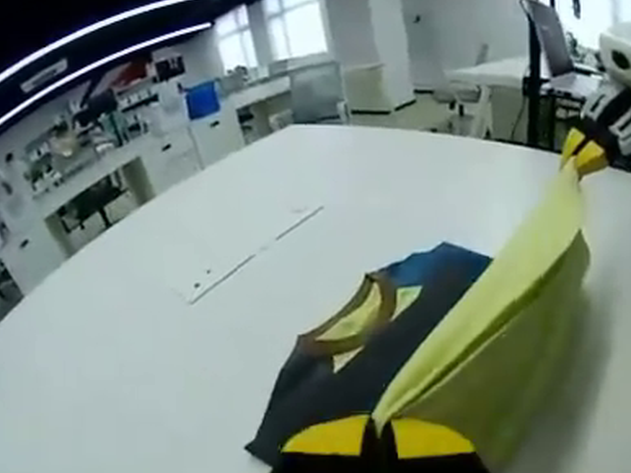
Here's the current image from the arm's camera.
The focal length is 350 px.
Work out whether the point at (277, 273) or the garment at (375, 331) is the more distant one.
The point at (277, 273) sits farther back.
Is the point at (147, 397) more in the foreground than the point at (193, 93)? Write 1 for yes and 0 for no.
1
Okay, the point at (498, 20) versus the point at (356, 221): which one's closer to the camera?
The point at (356, 221) is in front.
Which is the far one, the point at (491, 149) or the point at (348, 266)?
It's the point at (491, 149).
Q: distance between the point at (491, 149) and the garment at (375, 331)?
About 598 mm, straight-line.
